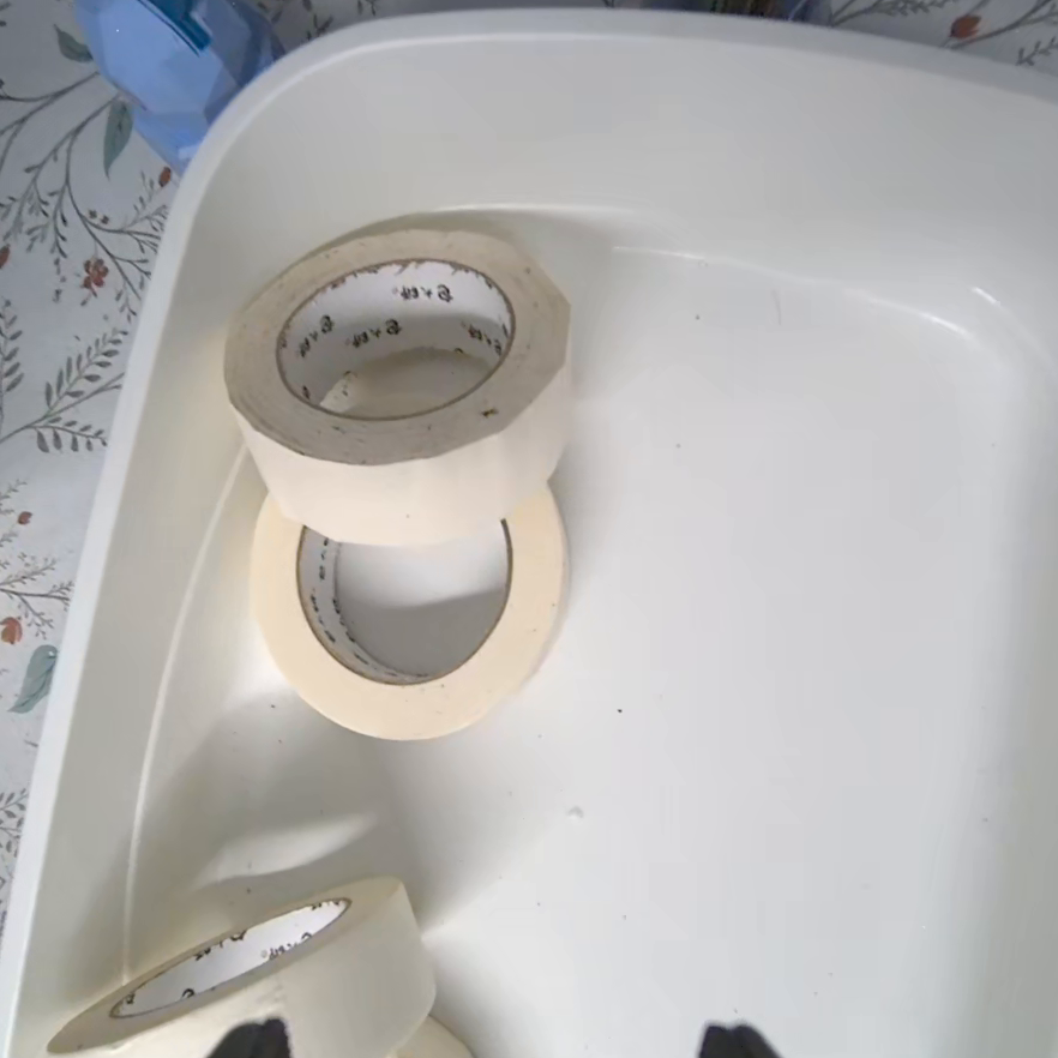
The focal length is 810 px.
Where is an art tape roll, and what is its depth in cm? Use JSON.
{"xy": [395, 355], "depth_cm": 31.3}
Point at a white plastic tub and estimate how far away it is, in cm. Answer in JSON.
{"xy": [859, 794], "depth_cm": 30.4}
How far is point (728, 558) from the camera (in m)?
0.316
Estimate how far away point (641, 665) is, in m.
0.318
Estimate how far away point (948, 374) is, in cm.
30.8
